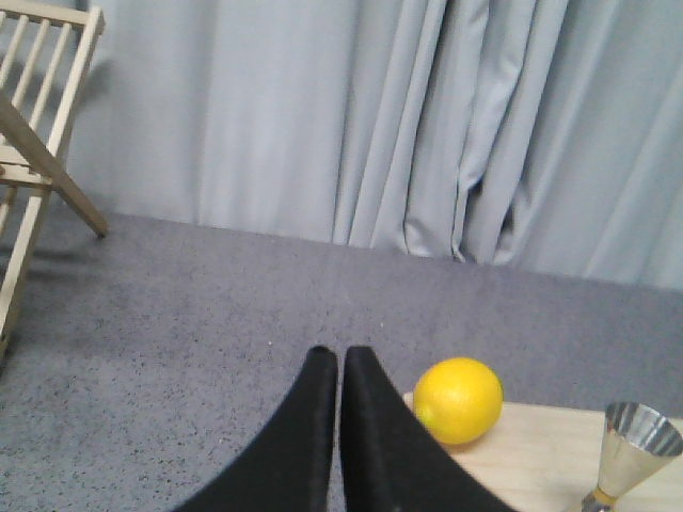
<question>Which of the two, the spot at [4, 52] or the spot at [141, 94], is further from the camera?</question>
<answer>The spot at [141, 94].</answer>
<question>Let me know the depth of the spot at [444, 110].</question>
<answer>69.1 cm.</answer>
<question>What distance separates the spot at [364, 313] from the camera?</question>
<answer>63.6 cm.</answer>
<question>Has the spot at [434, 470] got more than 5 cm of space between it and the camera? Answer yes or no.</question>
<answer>Yes.</answer>
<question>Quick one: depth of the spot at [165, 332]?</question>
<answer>54.0 cm.</answer>
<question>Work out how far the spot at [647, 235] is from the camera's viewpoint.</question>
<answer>81.2 cm.</answer>
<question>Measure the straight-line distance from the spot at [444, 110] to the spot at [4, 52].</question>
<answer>51.6 cm.</answer>
